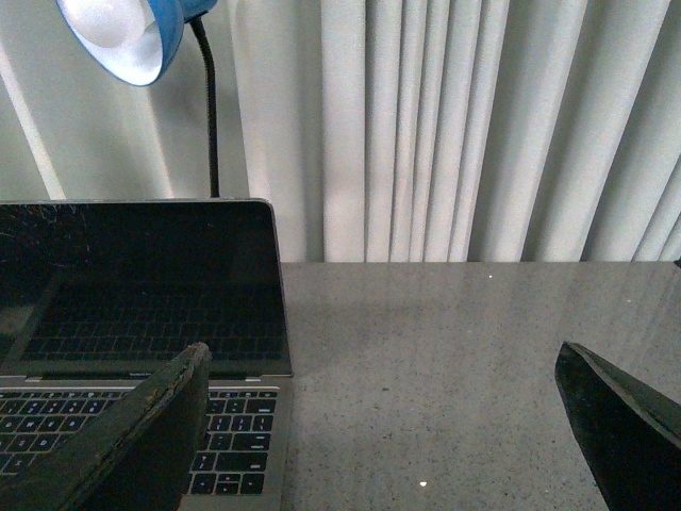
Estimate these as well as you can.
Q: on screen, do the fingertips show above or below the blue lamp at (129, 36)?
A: below
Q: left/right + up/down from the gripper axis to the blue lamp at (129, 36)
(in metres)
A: left by 0.182 m, up by 0.057 m
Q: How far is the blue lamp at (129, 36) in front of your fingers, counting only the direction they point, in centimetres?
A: 31.2 cm
